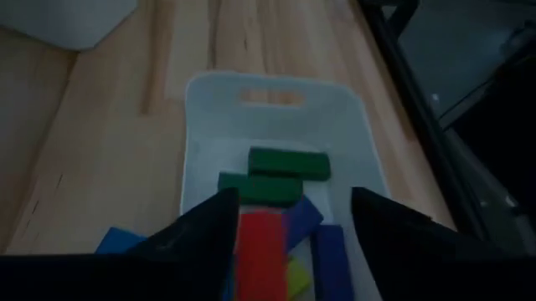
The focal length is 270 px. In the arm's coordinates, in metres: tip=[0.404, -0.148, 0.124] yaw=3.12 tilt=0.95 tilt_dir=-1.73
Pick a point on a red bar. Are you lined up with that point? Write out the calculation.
Red bar: pixel (260, 242)
Spot straight below the gripper: (260, 251)
Error right in the image ≈ 0.000 m
Error up in the image ≈ 0.007 m
Image right, in the arm's axes = (cos(yaw), sin(yaw)) = (cos(3.12), sin(3.12)) = (-1.000, 0.022)
Image up, in the arm's axes = (-sin(yaw), cos(yaw)) = (-0.022, -1.000)
Move = error right × image right + error up × image up = 0.000 × (-1.000, 0.022) + 0.007 × (-0.022, -1.000) = (0.000, -0.007) m
New position = tip + move = (0.404, -0.148) + (0.000, -0.007) = (0.404, -0.155) m
Length of the move = √(0.000² + (-0.007)²) = 0.007 m
Lined up (within 0.02 m)? 0.007 < 0.02, so yes
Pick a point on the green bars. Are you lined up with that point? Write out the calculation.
Green bars: pixel (285, 170)
Spot straight below the gripper: (260, 251)
Error right in the image ≈ 0.023 m
Error up in the image ≈ 0.076 m
Image right, in the arm's axes = (cos(yaw), sin(yaw)) = (cos(3.12), sin(3.12)) = (-1.000, 0.022)
Image up, in the arm's axes = (-sin(yaw), cos(yaw)) = (-0.022, -1.000)
Move = error right × image right + error up × image up = 0.023 × (-1.000, 0.022) + 0.076 × (-0.022, -1.000) = (-0.025, -0.075) m
New position = tip + move = (0.404, -0.148) + (-0.025, -0.075) = (0.379, -0.223) m
Length of the move = √((-0.025)² + (-0.075)²) = 0.079 m
Lined up (within 0.02 m)? 0.079 ≥ 0.02, so no
